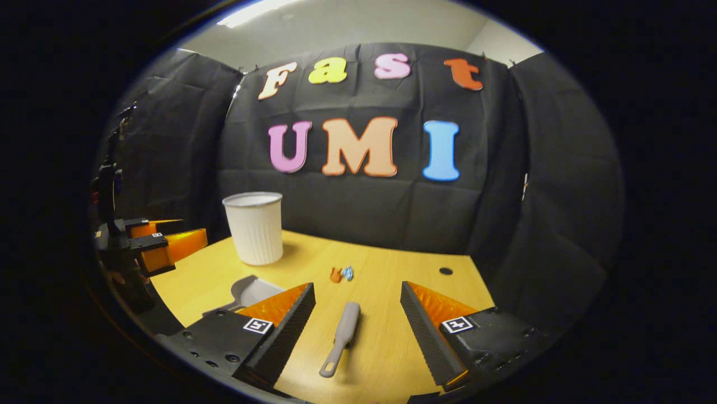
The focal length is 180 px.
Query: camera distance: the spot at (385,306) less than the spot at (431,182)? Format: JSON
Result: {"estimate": true}
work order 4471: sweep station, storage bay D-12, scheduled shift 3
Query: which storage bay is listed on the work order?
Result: bay D-12
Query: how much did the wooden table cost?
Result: can't tell what the table cost from a photo.
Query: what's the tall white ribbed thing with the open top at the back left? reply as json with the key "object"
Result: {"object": "trash bin"}
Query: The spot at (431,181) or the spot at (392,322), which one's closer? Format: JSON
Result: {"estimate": "spot at (392,322)"}
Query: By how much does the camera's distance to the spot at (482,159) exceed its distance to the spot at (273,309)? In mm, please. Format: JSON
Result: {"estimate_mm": 495}
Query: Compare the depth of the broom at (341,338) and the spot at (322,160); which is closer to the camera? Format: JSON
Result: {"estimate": "broom at (341,338)"}
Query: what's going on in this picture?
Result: a robot gripper's two jaws reach over a wooden table with a white bin, a dustpan, a grey-handled tool and small crumpled orange and blue bits, in front of a black curtain with colorful letters spelling "fast umi".
